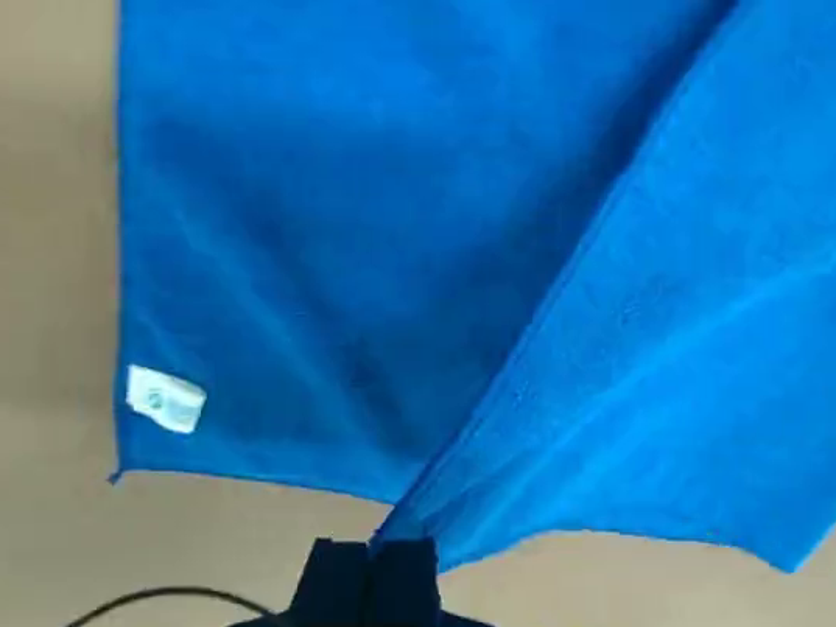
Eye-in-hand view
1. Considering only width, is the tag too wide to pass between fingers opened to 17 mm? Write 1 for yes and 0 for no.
1
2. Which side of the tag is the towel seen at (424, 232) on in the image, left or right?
Right
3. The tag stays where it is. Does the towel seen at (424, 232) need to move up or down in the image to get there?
Down
